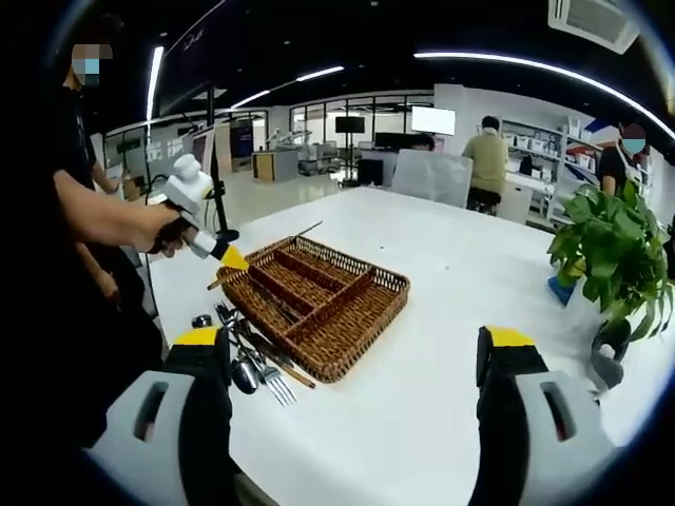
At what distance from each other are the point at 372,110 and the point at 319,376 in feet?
20.65

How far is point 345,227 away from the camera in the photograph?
2.566 ft

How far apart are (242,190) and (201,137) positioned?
14.455 feet

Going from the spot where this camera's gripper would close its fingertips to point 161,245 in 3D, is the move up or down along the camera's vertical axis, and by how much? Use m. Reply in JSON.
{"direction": "up", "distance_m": 0.040}

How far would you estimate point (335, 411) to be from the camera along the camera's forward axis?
226mm

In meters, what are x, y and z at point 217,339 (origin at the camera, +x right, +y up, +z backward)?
(-0.062, -0.049, -0.082)

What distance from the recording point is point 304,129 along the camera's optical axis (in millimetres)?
6019

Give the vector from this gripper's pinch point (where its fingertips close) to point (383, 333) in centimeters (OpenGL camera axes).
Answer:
(4.6, -11.6, -23.0)

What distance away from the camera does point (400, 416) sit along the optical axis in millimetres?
215

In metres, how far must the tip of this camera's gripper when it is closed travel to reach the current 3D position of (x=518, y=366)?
0.09

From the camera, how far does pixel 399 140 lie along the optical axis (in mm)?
4895

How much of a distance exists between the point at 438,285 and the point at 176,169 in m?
0.55

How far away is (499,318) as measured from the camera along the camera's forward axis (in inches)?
14.09

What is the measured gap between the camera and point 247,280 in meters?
0.48

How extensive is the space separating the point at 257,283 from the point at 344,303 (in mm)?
213

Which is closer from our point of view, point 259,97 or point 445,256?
point 445,256

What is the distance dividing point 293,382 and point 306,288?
0.734ft

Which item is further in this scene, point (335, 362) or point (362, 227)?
point (362, 227)

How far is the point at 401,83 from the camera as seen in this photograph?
4.71 metres

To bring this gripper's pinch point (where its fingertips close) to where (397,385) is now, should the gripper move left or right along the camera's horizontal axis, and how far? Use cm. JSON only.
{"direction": "right", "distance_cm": 5.6}

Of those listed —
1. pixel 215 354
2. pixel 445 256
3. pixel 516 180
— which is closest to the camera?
pixel 215 354

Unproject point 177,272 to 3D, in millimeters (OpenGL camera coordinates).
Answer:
(-495, -108, -493)

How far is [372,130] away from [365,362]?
613.8cm

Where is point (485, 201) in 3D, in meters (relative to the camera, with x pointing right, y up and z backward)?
(1.402, 0.346, -1.991)

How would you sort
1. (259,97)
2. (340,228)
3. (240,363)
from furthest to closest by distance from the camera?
(259,97) → (340,228) → (240,363)

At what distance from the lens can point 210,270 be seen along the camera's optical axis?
51.9 centimetres
